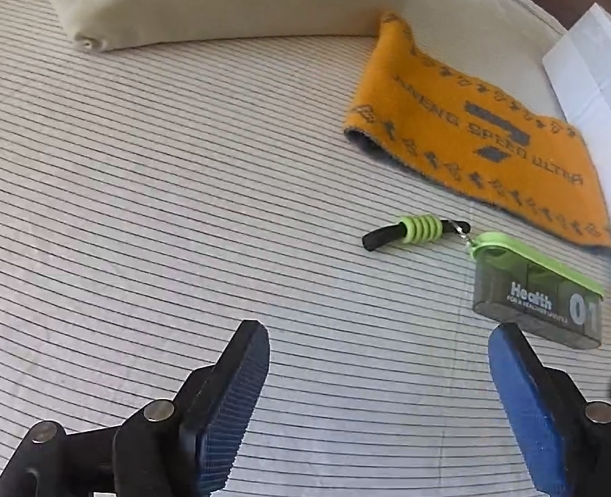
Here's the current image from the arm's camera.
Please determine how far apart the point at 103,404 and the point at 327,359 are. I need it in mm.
91 millimeters
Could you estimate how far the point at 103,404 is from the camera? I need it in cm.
13.5 centimeters
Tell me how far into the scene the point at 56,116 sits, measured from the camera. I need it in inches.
6.8 inches
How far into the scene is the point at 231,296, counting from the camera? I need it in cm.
17.0 centimeters
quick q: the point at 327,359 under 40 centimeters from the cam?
yes
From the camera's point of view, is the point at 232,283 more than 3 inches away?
yes
